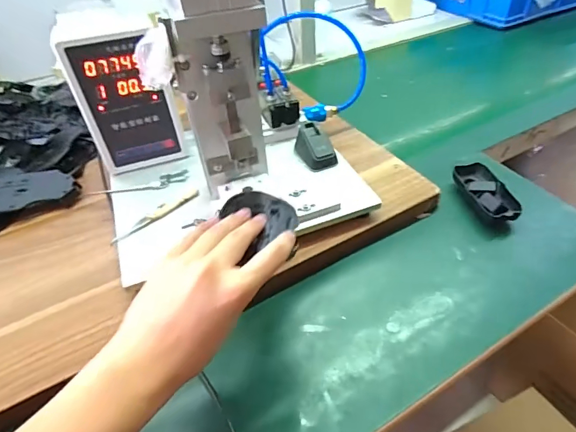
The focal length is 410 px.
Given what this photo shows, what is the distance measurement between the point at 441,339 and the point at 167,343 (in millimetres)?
279

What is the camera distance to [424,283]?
0.466 meters

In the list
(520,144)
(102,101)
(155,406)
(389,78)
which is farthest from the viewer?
(389,78)

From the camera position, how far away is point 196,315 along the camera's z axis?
286mm

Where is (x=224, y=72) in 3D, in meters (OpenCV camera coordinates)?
(-0.056, -0.130, 0.379)

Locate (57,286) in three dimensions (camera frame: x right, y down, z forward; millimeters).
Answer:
(-251, 77, 472)

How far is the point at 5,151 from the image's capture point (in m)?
0.636

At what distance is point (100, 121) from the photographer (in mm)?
530

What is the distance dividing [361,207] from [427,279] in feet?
0.374

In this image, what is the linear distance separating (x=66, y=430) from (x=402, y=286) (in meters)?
0.339

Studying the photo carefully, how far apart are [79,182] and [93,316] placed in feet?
0.802

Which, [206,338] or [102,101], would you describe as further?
[102,101]

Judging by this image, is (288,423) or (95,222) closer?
(288,423)

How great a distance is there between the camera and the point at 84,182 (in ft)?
2.016

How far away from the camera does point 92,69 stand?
0.496 m

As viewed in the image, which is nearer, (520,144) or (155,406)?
(155,406)

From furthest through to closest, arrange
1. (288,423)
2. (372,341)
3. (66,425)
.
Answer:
(372,341) → (288,423) → (66,425)

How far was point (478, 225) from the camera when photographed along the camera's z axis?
0.529 meters

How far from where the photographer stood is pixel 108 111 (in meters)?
0.526

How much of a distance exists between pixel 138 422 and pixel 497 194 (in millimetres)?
491

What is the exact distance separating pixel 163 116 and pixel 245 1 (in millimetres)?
273

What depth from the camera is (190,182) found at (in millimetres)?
553

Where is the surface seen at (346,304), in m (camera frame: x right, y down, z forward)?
(0.066, 0.099, 0.456)
